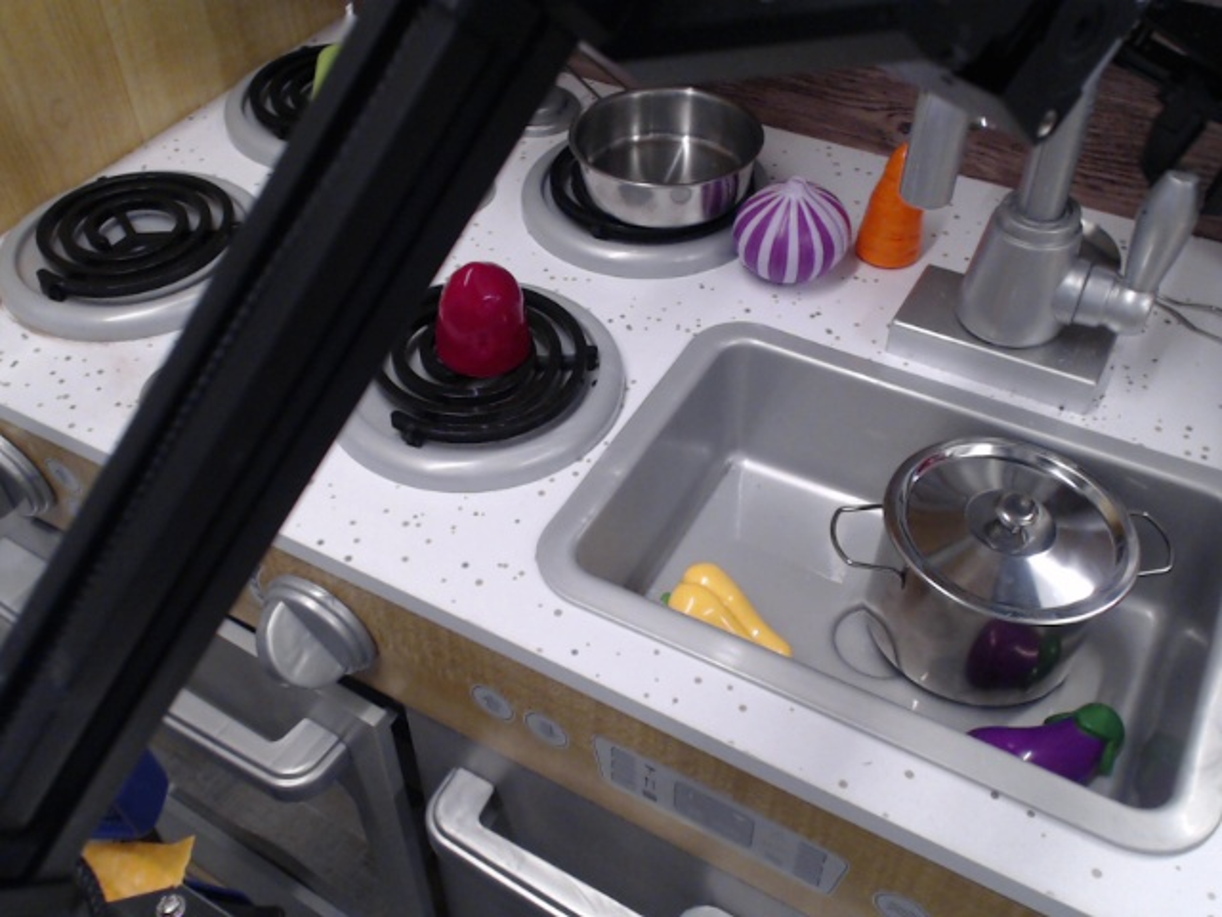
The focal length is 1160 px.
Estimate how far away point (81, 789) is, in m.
0.19
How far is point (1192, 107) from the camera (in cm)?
43.2
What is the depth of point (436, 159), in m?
0.16
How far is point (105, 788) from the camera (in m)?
0.19
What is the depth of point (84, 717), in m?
0.18
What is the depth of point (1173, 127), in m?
0.45
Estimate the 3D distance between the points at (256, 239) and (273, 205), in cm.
0.5
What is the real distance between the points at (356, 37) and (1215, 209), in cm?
41.6
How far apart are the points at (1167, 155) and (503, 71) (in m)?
0.39
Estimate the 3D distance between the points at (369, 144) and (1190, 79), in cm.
38.6
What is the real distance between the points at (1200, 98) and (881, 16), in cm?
35.9
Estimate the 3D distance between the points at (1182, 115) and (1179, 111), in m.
0.002
